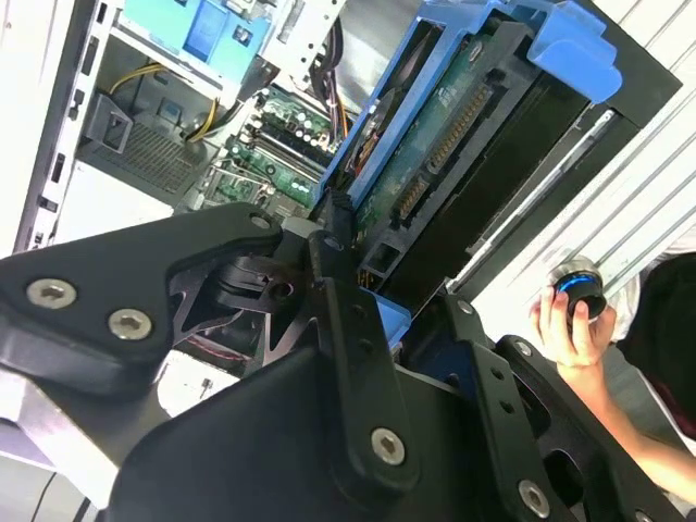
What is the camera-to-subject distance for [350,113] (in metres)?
0.408

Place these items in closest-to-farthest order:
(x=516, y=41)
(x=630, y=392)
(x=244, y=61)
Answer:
(x=516, y=41)
(x=244, y=61)
(x=630, y=392)

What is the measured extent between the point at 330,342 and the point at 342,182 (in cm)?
10.5

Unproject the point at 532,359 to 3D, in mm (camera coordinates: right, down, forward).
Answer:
(50, 27, 116)

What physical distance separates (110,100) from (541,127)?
31.2cm

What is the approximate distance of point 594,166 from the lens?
313mm

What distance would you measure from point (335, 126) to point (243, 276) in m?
0.326

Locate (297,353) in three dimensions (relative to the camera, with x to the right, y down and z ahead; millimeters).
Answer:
(-9, 18, 82)

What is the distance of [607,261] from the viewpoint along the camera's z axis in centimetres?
56.1

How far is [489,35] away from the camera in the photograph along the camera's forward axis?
0.106 meters

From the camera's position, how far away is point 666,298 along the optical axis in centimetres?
80.6

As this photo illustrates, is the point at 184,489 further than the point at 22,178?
No

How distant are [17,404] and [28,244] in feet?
1.206

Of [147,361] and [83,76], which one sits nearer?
[147,361]

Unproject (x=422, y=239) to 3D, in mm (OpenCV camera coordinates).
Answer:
(20, -5, 114)

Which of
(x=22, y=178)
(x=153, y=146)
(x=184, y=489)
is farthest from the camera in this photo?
(x=153, y=146)

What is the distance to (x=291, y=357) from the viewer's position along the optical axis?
8.1 cm

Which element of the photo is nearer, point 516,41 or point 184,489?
point 184,489

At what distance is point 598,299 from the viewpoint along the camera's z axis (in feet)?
1.762

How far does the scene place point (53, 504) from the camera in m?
1.241

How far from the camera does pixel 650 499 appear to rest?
84 mm

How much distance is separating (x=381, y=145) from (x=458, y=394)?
0.085 meters

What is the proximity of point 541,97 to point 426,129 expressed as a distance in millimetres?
29
